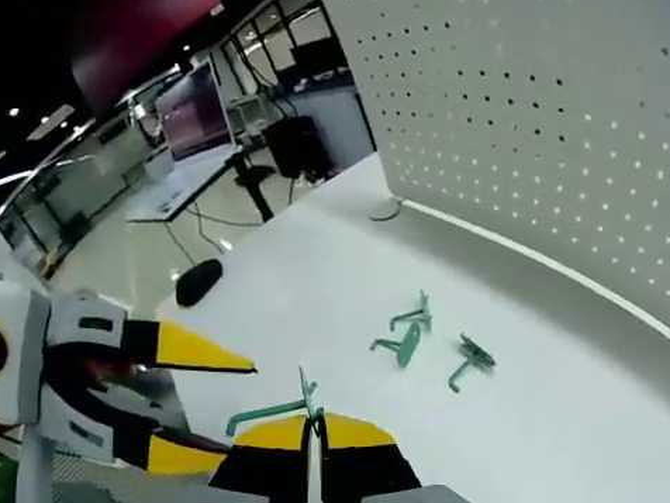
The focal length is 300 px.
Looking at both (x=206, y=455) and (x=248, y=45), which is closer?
(x=206, y=455)

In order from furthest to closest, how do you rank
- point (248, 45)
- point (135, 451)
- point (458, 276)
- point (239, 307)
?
point (248, 45) → point (239, 307) → point (458, 276) → point (135, 451)

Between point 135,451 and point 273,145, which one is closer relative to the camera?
point 135,451

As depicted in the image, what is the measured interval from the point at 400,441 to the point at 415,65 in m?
0.366

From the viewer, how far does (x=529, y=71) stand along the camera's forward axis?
177 millimetres

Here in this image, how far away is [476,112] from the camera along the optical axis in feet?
0.837

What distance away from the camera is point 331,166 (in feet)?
8.517

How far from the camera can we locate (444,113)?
289 mm

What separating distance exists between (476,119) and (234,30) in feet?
20.010

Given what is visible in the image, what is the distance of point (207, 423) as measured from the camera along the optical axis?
0.262 meters

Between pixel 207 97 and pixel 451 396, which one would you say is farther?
pixel 207 97

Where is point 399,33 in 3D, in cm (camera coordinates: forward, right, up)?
(25.4, 7.3, 23.8)

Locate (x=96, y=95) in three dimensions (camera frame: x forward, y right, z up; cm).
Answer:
(54.9, -65.6, 46.8)

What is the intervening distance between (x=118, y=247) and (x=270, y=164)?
2.493 m

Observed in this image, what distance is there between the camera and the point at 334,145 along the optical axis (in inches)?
95.01

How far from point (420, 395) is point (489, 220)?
0.733 ft

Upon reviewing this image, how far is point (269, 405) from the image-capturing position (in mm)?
264

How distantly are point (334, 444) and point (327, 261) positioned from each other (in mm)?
341

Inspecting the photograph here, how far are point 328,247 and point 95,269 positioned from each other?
172.86 inches

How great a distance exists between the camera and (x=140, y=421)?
0.100 m

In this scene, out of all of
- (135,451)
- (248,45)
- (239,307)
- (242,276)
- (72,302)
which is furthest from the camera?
(248,45)

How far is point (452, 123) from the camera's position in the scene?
289 millimetres

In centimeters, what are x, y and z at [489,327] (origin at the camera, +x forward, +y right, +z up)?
(25.5, 15.1, -7.1)
